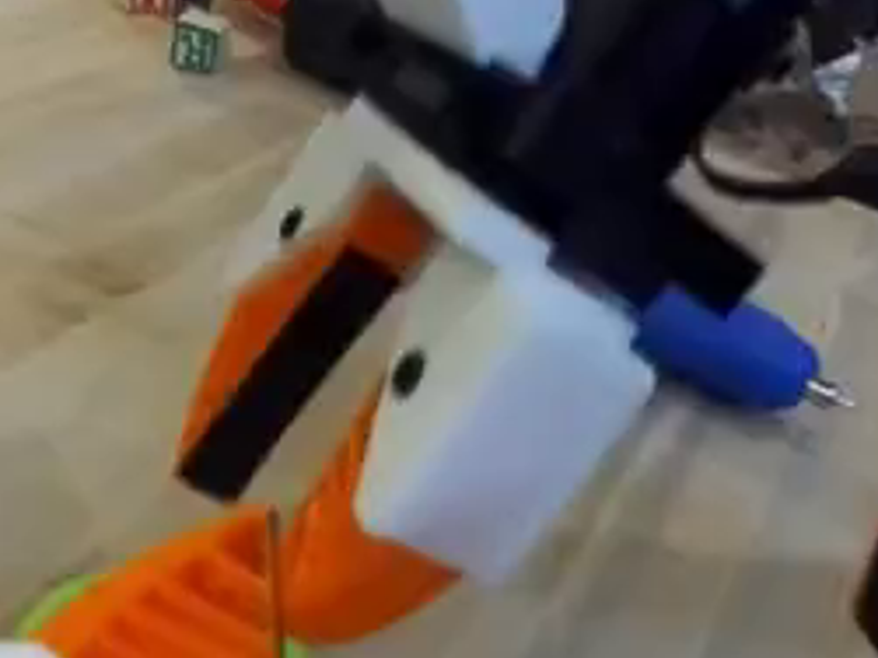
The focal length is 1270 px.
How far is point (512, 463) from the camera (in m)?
0.246
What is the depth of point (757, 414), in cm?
60.8
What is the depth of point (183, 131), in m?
0.748
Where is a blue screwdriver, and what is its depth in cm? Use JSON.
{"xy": [732, 355], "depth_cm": 58.6}
